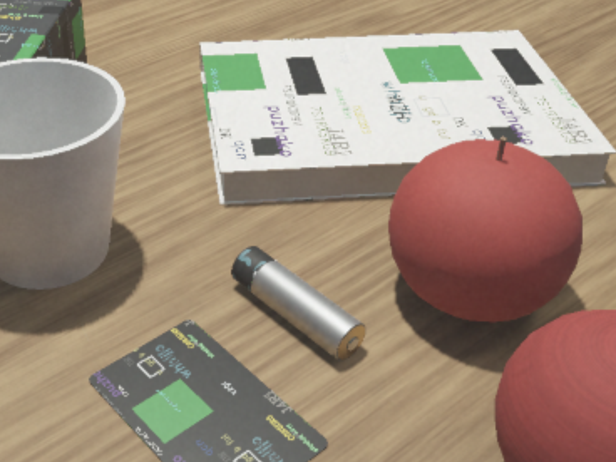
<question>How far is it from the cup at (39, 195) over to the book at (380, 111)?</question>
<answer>21.2 centimeters</answer>
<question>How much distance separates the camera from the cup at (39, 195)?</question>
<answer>35.2 centimeters</answer>
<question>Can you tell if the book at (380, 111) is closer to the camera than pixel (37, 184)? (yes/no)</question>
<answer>No</answer>
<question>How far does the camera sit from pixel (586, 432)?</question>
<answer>28.3 centimeters</answer>
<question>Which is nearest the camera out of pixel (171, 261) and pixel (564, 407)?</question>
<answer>Pixel (564, 407)</answer>
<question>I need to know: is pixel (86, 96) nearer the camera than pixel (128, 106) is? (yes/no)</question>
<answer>Yes</answer>
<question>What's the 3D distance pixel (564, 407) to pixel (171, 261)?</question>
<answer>19.6 centimeters</answer>
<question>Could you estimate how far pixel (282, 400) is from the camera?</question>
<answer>35.6 centimeters</answer>
